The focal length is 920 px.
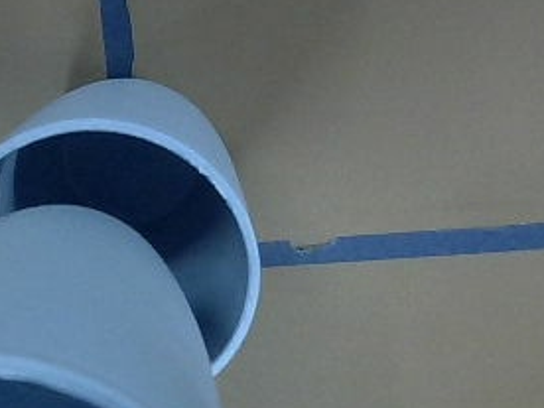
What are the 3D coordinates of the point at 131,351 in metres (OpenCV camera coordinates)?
(-0.022, 0.023, 0.143)

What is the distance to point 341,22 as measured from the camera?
308mm

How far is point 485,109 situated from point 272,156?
2.88 inches

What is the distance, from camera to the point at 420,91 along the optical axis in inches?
12.50

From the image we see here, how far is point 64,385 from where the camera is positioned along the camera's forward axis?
0.124 metres

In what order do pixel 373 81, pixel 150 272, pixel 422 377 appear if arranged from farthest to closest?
pixel 422 377 → pixel 373 81 → pixel 150 272

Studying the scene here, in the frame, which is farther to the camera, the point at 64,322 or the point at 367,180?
the point at 367,180

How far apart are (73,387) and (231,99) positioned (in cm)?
19.9

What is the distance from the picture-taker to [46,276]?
0.158 m

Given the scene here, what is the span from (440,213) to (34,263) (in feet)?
0.644

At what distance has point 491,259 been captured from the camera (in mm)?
339

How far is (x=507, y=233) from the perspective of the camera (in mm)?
336

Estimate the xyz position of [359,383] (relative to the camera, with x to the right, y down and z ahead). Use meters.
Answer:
(0.032, 0.067, 0.352)

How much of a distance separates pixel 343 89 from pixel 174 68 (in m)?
0.058

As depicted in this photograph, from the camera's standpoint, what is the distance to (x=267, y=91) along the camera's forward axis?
0.314m

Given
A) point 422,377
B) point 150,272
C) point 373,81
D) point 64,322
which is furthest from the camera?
point 422,377

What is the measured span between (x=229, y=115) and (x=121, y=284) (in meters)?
0.151

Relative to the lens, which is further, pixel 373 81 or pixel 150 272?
pixel 373 81

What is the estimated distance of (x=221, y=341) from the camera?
0.232 metres

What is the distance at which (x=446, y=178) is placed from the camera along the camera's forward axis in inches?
12.92

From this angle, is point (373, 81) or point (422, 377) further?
point (422, 377)

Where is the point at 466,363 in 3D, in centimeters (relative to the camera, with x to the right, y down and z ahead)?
(7.1, 5.9, 35.2)

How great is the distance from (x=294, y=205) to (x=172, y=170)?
45 mm
